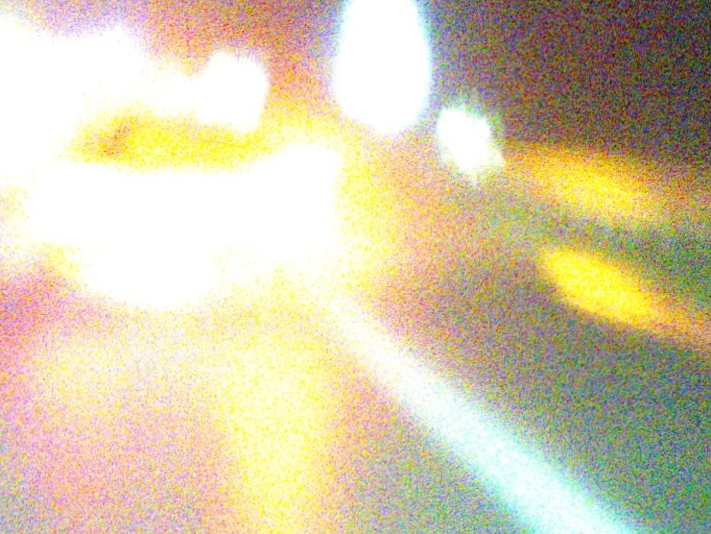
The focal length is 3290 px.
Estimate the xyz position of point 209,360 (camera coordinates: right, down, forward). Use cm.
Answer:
(-90, 57, 2027)

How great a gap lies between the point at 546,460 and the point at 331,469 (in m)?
1.29

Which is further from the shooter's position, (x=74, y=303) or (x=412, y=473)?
(x=74, y=303)

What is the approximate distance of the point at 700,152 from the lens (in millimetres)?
41672

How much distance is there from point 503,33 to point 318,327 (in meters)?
59.8

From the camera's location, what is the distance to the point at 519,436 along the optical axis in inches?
593

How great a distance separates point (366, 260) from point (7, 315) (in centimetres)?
225

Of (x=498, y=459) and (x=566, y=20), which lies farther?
(x=566, y=20)

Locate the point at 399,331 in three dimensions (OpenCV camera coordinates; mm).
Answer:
(292, 432, 22054)

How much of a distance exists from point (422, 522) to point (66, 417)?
382 centimetres

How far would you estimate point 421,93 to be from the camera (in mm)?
79955

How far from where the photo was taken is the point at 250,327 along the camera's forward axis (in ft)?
67.2

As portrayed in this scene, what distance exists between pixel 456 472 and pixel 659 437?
150cm

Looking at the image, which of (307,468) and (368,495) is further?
(307,468)

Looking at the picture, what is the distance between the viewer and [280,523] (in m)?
11.8

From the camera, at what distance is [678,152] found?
137 ft

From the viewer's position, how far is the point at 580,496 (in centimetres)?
1300

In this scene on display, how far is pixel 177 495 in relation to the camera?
42.1 ft

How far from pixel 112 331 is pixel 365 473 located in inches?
277

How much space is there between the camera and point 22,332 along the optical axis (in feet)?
67.0

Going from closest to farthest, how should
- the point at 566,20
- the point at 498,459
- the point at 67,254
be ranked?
the point at 498,459, the point at 67,254, the point at 566,20

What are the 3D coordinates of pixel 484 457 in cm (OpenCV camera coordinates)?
(56, 83, 1451)

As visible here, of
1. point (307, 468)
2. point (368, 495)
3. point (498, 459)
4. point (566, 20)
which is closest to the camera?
point (368, 495)
